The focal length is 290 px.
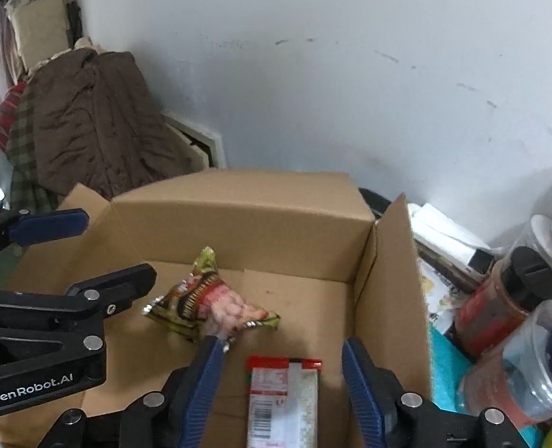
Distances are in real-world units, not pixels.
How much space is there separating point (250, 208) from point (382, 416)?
0.183 m

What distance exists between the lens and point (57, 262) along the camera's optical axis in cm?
18.2

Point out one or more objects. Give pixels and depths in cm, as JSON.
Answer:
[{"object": "open cardboard box", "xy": [237, 221], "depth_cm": 23.8}, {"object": "crumpled green-and-maroon cereal packet", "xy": [213, 304], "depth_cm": 20.1}, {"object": "long red-and-white snack packet", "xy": [284, 435], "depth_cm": 16.5}]

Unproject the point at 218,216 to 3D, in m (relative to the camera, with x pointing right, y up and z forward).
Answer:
(-0.047, 0.007, 0.237)

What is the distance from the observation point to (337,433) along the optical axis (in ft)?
0.561

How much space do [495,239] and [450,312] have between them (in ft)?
0.410

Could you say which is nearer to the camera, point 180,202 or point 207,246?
point 180,202

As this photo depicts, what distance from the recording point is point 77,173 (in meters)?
0.543

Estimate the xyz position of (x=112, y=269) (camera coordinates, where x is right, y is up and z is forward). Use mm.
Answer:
(-157, -39, 247)

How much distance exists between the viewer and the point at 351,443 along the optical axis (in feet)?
0.501

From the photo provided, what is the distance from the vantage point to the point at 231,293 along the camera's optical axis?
211mm

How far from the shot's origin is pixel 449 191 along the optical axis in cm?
32.6

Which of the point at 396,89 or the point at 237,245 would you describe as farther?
the point at 396,89

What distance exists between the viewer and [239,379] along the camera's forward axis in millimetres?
205

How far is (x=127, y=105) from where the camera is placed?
0.611m

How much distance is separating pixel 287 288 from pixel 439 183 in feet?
0.793

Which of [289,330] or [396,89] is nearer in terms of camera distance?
[289,330]

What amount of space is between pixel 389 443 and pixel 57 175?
2.293 feet
